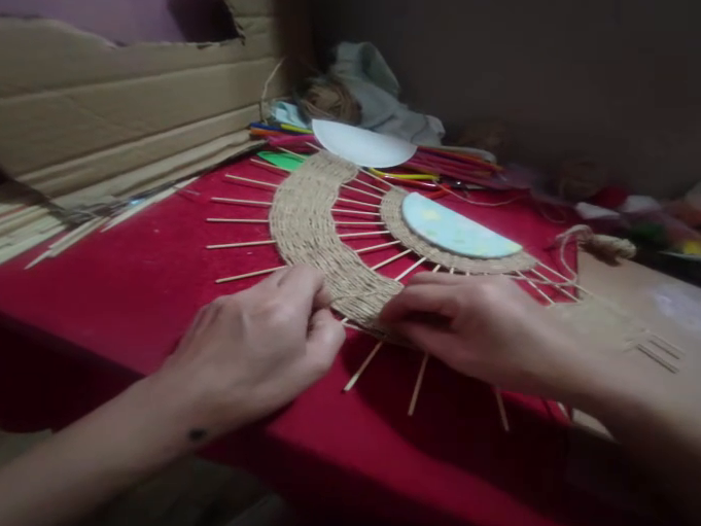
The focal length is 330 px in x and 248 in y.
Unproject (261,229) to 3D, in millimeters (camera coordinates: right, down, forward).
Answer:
(-76, -39, 292)

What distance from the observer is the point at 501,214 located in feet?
1.276

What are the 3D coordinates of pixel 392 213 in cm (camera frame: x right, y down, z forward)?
(4.3, -6.6, 33.0)

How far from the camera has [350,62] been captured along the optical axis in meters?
0.426

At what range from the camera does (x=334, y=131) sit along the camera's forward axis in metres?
0.403

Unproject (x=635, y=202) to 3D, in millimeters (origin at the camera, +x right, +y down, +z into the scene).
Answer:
(394, -111, 425)

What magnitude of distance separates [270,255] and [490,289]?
0.590 feet

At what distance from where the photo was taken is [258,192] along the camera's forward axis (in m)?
0.333

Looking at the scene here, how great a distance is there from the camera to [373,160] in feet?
1.306

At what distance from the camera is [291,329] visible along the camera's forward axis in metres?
0.155

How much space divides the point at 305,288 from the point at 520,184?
43.6 centimetres

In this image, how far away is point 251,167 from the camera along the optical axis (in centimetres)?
36.4

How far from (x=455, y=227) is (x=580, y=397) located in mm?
215

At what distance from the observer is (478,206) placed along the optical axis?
0.387 meters

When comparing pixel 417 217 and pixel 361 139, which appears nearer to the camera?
pixel 417 217

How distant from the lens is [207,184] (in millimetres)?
328

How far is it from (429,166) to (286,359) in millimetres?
373

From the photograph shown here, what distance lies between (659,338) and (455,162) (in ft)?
1.100

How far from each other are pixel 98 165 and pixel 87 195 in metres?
0.032

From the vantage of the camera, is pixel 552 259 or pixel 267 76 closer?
pixel 552 259
